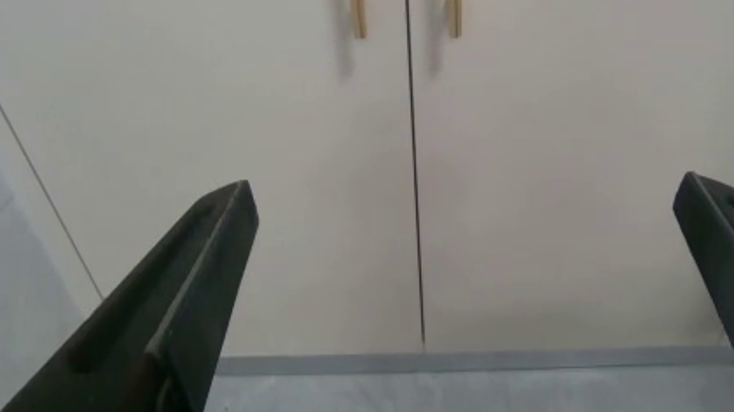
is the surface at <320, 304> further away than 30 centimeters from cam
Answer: yep
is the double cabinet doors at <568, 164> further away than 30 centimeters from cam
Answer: yep
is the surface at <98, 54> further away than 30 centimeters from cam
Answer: yep
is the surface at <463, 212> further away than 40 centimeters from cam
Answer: yep
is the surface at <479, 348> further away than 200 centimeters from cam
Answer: nope
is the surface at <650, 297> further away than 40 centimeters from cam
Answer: yep
